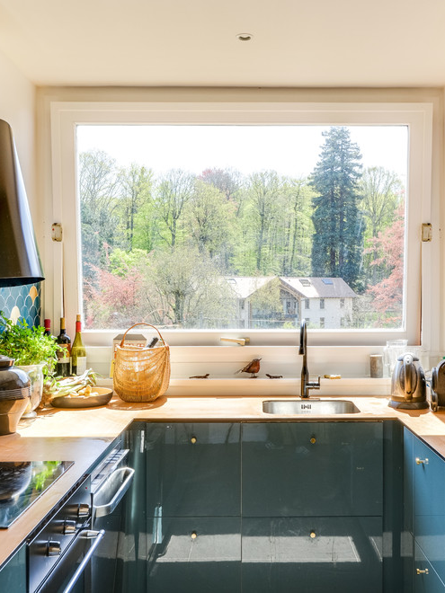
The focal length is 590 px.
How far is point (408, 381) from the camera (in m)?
2.69
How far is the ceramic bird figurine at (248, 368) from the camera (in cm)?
311.9
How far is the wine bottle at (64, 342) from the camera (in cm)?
309.2
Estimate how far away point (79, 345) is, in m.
3.14
